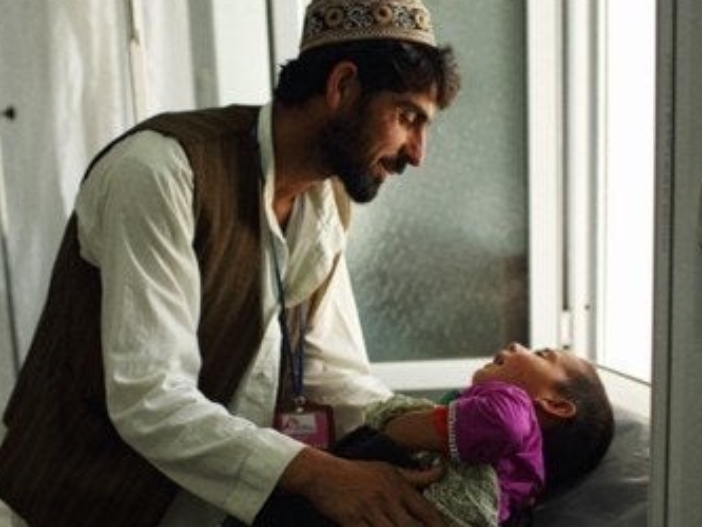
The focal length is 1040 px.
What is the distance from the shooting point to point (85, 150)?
3047 mm

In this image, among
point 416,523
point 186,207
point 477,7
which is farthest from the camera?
point 477,7

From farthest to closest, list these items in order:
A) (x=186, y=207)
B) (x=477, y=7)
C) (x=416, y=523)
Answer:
(x=477, y=7)
(x=186, y=207)
(x=416, y=523)

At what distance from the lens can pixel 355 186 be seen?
1636mm

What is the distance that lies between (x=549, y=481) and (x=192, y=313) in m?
0.59

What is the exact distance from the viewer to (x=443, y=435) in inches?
52.8

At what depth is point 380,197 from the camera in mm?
2868

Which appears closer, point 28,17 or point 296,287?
point 296,287

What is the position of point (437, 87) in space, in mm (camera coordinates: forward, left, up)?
(1623, -134, 272)

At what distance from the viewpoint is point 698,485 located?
926 millimetres

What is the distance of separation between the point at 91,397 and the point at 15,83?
1899mm

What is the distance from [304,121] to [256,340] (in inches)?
13.7

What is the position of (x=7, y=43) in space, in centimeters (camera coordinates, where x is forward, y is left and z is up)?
(313, 102, 65)

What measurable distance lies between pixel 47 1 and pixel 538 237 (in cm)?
156

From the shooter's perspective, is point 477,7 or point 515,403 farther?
point 477,7

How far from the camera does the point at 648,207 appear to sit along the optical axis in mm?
2932

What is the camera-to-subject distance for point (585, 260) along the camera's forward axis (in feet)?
9.34

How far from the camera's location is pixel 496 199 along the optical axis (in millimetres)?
2866

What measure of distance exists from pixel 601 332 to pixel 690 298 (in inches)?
81.5

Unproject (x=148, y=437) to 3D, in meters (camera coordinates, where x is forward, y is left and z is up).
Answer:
(1.35, 0.27, -0.23)

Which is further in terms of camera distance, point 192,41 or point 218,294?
point 192,41

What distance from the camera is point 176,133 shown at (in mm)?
1525

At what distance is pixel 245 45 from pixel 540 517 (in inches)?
70.1
